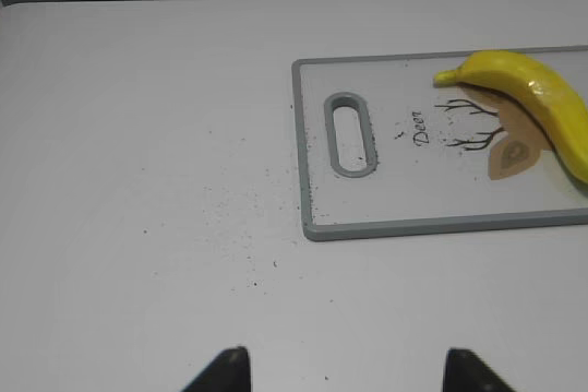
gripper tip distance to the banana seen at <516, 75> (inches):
17
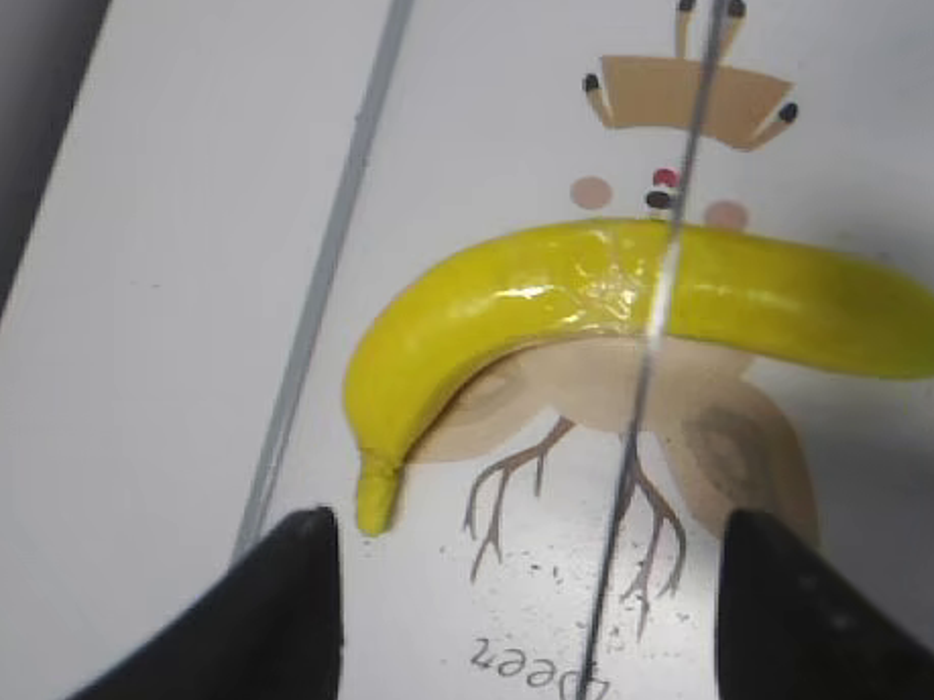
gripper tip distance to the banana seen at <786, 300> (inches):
7
